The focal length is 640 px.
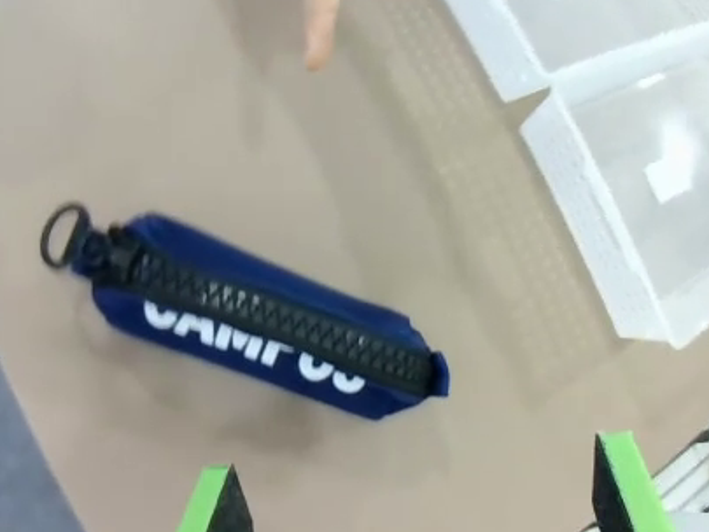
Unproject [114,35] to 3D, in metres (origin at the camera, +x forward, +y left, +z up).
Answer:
(0.427, 0.177, 0.171)

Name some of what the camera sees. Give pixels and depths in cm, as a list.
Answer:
- pouch (256, 317): 32.4 cm

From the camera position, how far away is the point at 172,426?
39.8cm

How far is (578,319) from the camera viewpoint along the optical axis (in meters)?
0.48

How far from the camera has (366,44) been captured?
474 millimetres

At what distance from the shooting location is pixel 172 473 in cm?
39.3

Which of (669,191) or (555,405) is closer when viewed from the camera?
(555,405)

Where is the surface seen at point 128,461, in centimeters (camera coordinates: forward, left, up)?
(38.8, 14.9, -12.7)

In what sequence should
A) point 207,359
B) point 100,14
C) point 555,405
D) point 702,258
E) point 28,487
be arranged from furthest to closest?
point 28,487 > point 702,258 > point 555,405 > point 100,14 > point 207,359

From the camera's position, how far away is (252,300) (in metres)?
0.33

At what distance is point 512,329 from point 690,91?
320 mm

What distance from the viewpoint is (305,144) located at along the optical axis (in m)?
0.45

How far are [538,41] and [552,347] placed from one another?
0.26 meters

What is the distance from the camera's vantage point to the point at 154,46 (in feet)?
1.42

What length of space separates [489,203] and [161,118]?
0.822ft

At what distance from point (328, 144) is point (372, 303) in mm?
120

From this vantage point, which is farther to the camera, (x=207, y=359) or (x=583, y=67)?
(x=583, y=67)

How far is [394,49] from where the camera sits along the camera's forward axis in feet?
1.57
